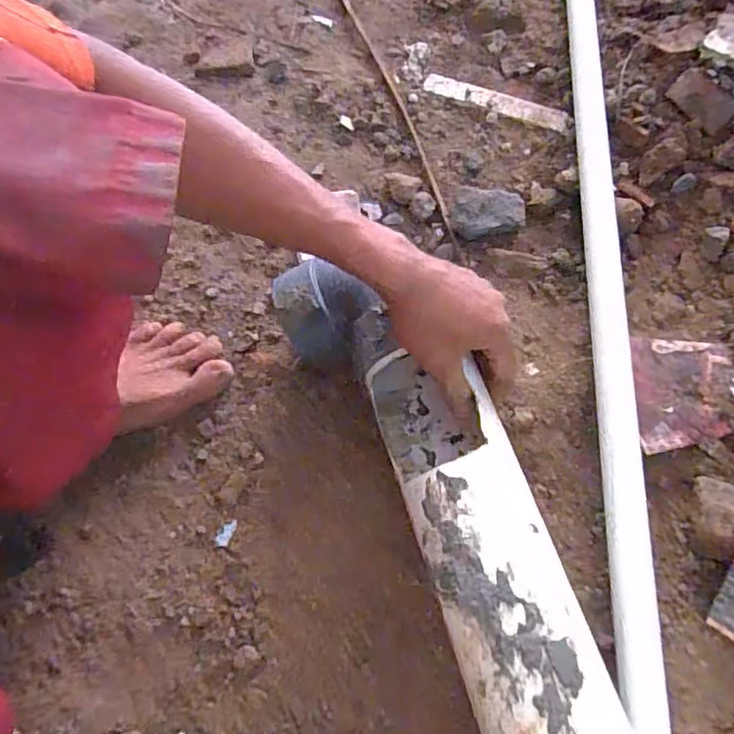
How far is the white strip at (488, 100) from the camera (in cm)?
70.0
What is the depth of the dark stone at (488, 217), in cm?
61.0
